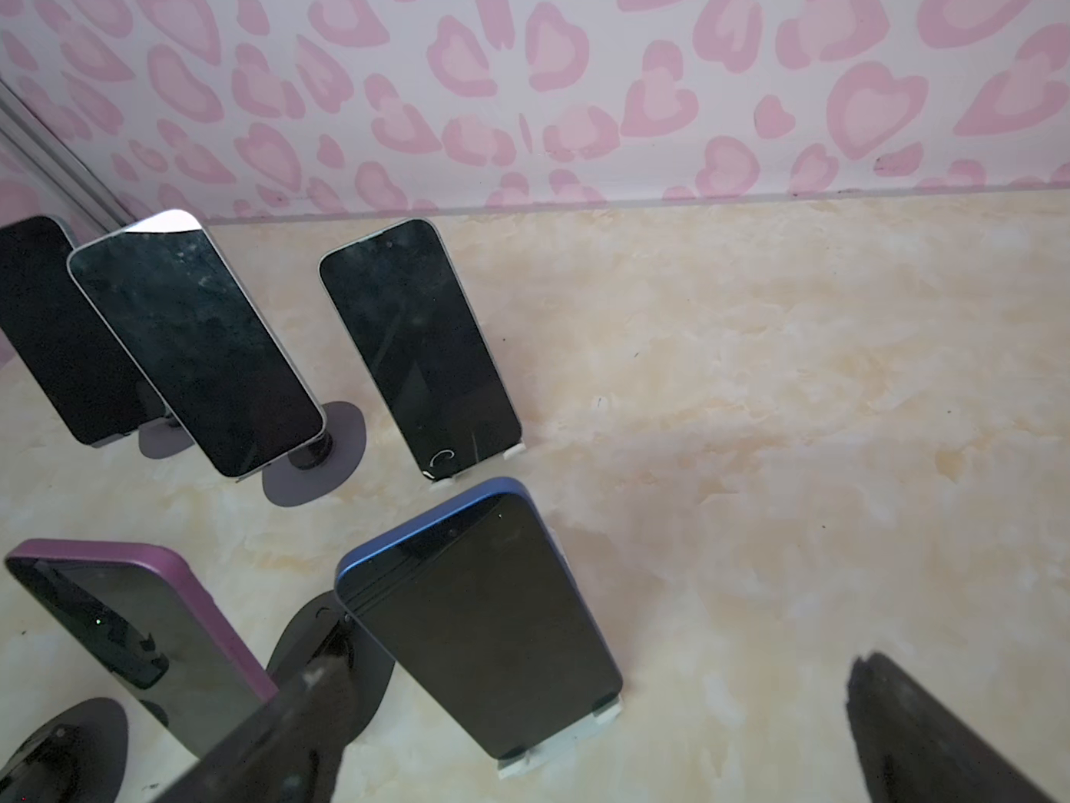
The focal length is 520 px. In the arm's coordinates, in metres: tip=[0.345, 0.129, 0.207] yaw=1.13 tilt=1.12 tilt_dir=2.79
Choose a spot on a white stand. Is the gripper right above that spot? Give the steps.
White stand: pixel (601, 718)
Going straight down, the gripper lands at: (670, 768)
Offset right in the picture ≈ -0.032 m
Offset up in the picture ≈ 0.019 m
Picture right, in the arm's axes = (cos(yaw), sin(yaw)) = (cos(1.13), sin(1.13)) = (0.427, 0.904)
Picture up, in the arm's axes = (-sin(yaw), cos(yaw)) = (-0.904, 0.427)
Move = offset right × picture right + offset up × picture up = -0.032 × (0.427, 0.904) + 0.019 × (-0.904, 0.427) = (-0.031, -0.021) m
Goal = tip + move = (0.345, 0.129) + (-0.031, -0.021) = (0.314, 0.108) m
Length of the move = √((-0.031)² + (-0.021)²) = 0.037 m
Lined up (within 0.02 m)? 0.037 ≥ 0.02, so no
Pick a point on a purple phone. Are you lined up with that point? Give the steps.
Purple phone: pixel (125, 595)
Going straight down, the gripper lands at: (670, 768)
Offset right in the picture ≈ -0.182 m
Offset up in the picture ≈ 0.039 m
Picture right, in the arm's axes = (cos(yaw), sin(yaw)) = (cos(1.13), sin(1.13)) = (0.427, 0.904)
Picture up, in the arm's axes = (-sin(yaw), cos(yaw)) = (-0.904, 0.427)
Move = offset right × picture right + offset up × picture up = -0.182 × (0.427, 0.904) + 0.039 × (-0.904, 0.427) = (-0.113, -0.148) m
Goal = tip + move = (0.345, 0.129) + (-0.113, -0.148) = (0.232, -0.019) m
Length of the move = √((-0.113)² + (-0.148)²) = 0.186 m
Lined up (within 0.02 m)? 0.186 ≥ 0.02, so no
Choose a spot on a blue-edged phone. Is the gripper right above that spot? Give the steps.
Blue-edged phone: pixel (463, 592)
Going straight down, the gripper lands at: (670, 768)
Offset right in the picture ≈ -0.065 m
Offset up in the picture ≈ 0.044 m
Picture right, in the arm's axes = (cos(yaw), sin(yaw)) = (cos(1.13), sin(1.13)) = (0.427, 0.904)
Picture up, in the arm's axes = (-sin(yaw), cos(yaw)) = (-0.904, 0.427)
Move = offset right × picture right + offset up × picture up = -0.065 × (0.427, 0.904) + 0.044 × (-0.904, 0.427) = (-0.068, -0.040) m
Goal = tip + move = (0.345, 0.129) + (-0.068, -0.040) = (0.277, 0.089) m
Length of the move = √((-0.068)² + (-0.040)²) = 0.079 m
Lined up (within 0.02 m)? 0.079 ≥ 0.02, so no
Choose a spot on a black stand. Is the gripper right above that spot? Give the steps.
Black stand: pixel (54, 788)
Going straight down, the gripper lands at: (670, 768)
Offset right in the picture ≈ -0.345 m
Offset up in the picture ≈ -0.009 m
Picture right, in the arm's axes = (cos(yaw), sin(yaw)) = (cos(1.13), sin(1.13)) = (0.427, 0.904)
Picture up, in the arm's axes = (-sin(yaw), cos(yaw)) = (-0.904, 0.427)
Move = offset right × picture right + offset up × picture up = -0.345 × (0.427, 0.904) + (-0.009) × (-0.904, 0.427) = (-0.139, -0.316) m
Goal = tip + move = (0.345, 0.129) + (-0.139, -0.316) = (0.206, -0.187) m
Length of the move = √((-0.139)² + (-0.316)²) = 0.345 m
Lined up (within 0.02 m)? 0.345 ≥ 0.02, so no
